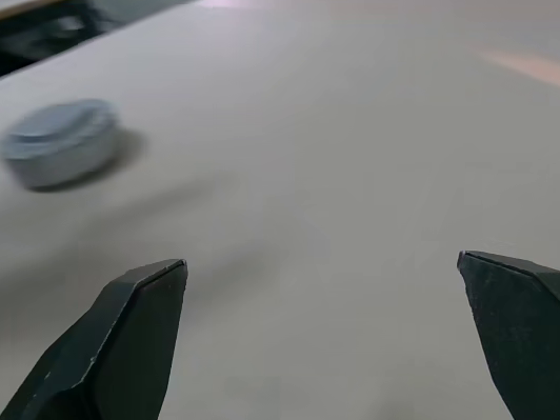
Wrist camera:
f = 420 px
Q1. pixel 103,159 vs pixel 152,274, which is further away
Tell me briefly.
A1. pixel 103,159

Q2. distance camera pixel 490,277
Roughly is fine. Tell me briefly.
A2. I'd estimate 4 inches.

Q3. Pixel 527,266 is how far from the camera? Roughly is fine. Tell me briefly.
A3. I'd estimate 3 inches.

Q4. From the camera, how far is pixel 512,333? Roughly is fine. Tell me briefly.
A4. 3 inches, roughly.

Q5. does pixel 488,311 sit closer to the lens than pixel 116,153 does
A5. yes

Q6. Find the distance between pixel 490,277 and pixel 116,153. Roughly is fine. Tell me briefly.
A6. Best guess: 13 inches.

